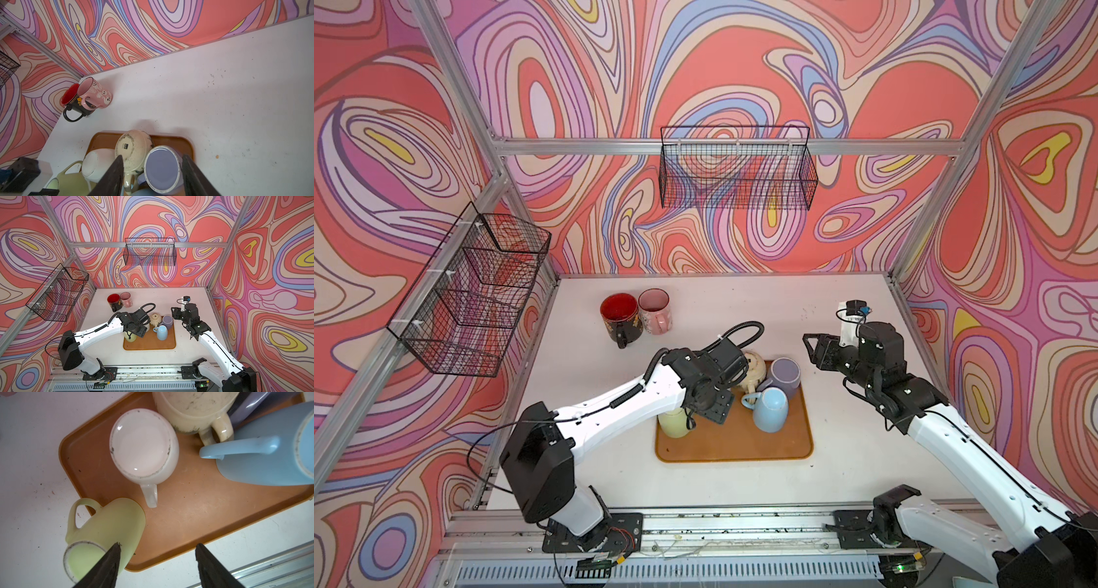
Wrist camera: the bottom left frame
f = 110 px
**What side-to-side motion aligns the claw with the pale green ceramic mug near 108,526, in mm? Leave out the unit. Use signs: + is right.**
-57

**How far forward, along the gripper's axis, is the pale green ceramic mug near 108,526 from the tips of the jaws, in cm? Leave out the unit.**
3.3

